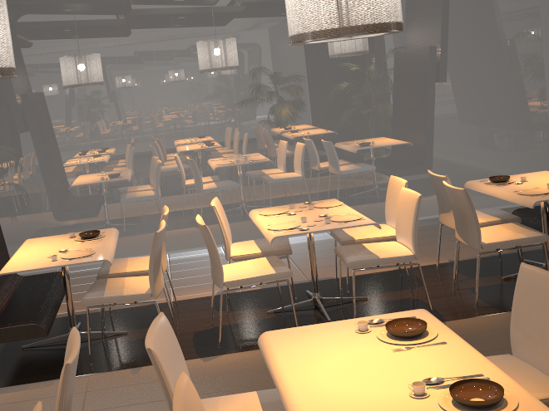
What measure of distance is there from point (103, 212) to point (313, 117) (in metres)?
2.47

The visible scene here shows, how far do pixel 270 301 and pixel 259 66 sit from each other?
2.81m

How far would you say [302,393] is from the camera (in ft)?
8.67

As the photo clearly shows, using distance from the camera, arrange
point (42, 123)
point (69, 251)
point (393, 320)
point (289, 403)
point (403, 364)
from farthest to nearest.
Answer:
point (42, 123), point (69, 251), point (393, 320), point (403, 364), point (289, 403)

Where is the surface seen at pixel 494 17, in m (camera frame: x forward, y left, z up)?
(8.10, -2.40, 2.07)

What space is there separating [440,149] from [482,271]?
7.29 ft

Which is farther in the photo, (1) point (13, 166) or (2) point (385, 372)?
(1) point (13, 166)

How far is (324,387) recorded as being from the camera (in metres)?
2.68

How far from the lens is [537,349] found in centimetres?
329

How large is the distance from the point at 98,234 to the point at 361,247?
6.69 feet

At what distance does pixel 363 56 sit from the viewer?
7.94m

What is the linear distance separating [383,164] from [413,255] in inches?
115

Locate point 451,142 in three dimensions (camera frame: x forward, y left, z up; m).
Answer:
(8.25, -1.94, 0.70)

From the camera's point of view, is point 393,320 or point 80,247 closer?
point 393,320

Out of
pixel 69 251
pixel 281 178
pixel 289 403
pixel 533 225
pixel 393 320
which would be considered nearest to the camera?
pixel 289 403

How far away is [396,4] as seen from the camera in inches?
152

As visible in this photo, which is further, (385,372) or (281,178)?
(281,178)

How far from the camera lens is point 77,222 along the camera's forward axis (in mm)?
7701

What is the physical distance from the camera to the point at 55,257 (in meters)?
5.08

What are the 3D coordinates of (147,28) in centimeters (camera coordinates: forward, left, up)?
(750, 132, 185)

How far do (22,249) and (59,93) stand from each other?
2413 millimetres

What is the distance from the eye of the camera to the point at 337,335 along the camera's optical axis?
317 centimetres

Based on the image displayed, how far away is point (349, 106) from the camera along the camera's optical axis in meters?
8.00
